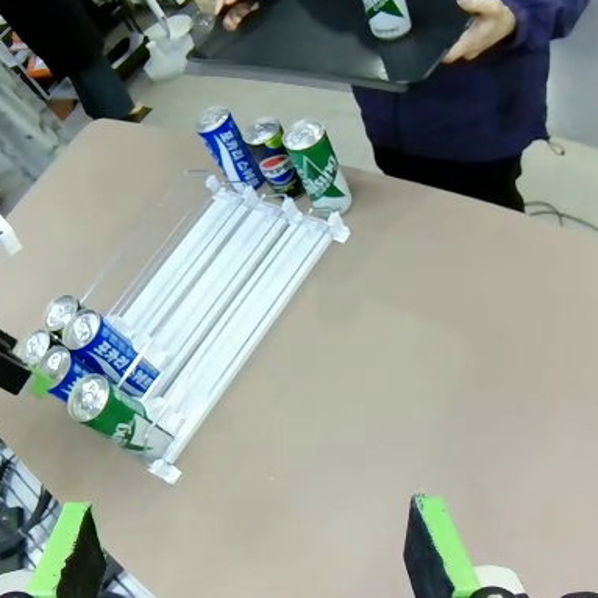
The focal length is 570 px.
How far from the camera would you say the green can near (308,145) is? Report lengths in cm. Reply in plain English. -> Seen from the camera, the green can near (308,145) lies at a depth of 63.4cm.
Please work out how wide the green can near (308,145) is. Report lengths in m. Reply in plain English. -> The green can near (308,145) measures 0.048m across.
